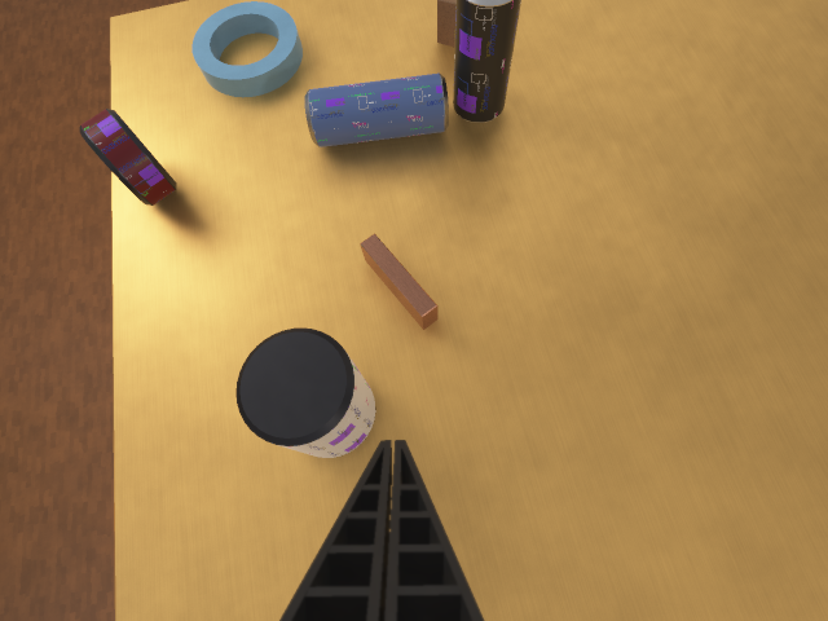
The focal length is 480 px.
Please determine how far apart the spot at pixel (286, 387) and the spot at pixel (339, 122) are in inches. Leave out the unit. 10.8
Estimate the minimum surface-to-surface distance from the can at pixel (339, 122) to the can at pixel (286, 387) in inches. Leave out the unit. 8.6
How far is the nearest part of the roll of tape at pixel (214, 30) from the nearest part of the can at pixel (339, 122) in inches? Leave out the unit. 2.6
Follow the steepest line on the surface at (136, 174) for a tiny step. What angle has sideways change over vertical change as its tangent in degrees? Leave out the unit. 25
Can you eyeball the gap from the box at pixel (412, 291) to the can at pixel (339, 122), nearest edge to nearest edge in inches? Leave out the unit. 4.5
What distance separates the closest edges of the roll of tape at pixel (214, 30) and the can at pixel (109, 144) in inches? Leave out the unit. 4.0
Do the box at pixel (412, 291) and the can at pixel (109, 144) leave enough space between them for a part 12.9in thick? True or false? false
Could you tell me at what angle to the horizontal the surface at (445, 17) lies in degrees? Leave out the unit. 90
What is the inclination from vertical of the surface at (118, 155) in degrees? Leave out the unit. 51
